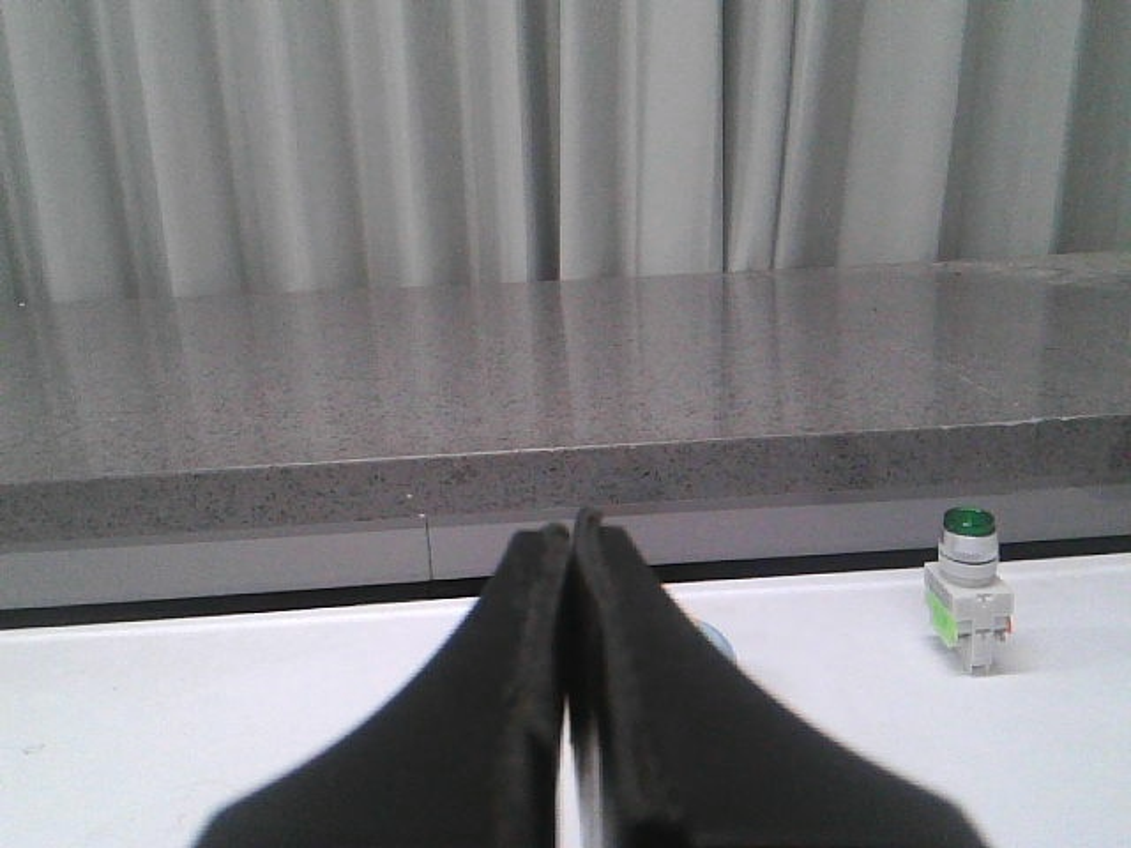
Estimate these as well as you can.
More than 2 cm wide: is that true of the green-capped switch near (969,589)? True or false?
True.
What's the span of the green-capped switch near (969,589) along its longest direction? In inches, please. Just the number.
3.3
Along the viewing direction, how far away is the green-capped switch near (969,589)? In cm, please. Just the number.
43.5
